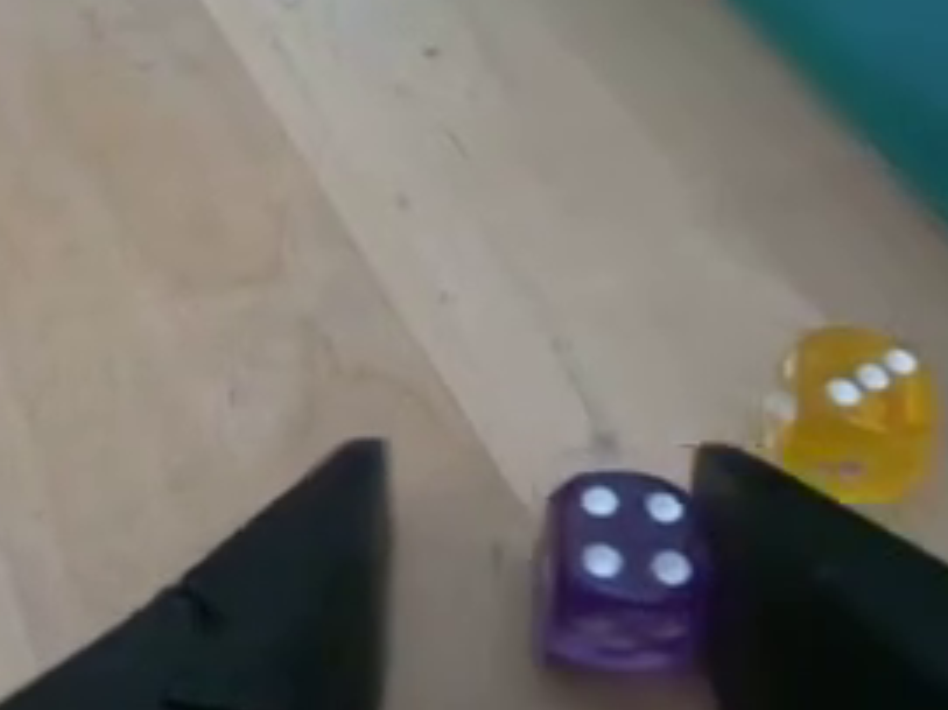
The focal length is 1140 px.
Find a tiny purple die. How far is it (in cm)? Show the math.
Pixel: (617, 543)
Opposite edges: (620, 473), (620, 669)
Apparent size = 669 - 473 = 196 px
Physical size ~ 1.5 cm
Depth = focal length * physical size / apparent size = 1140 * 1.5 / 196 = 8.7 cm
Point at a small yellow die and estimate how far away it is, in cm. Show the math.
Pixel: (851, 435)
Opposite edges: (781, 376), (932, 451)
Apparent size = sqrt((932 - 781)**2 + (451 - 376)**2) = 169 px
Physical size ~ 1.4 cm
Depth = focal length * physical size / apparent size = 1140 * 1.4 / 169 = 9.4 cm
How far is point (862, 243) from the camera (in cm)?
12.6
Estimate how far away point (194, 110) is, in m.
0.120
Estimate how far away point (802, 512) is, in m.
0.090
